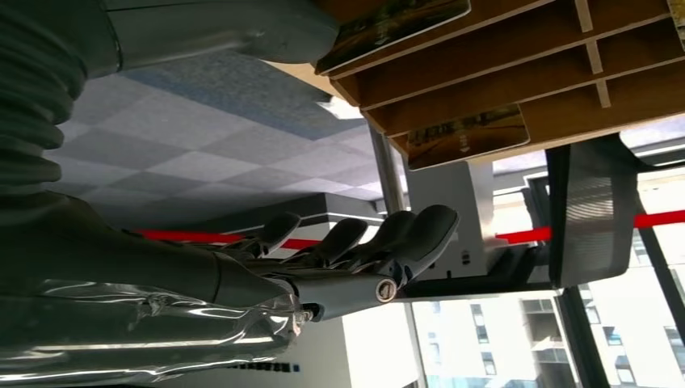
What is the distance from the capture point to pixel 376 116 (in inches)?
8.69

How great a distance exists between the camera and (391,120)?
23.1 cm
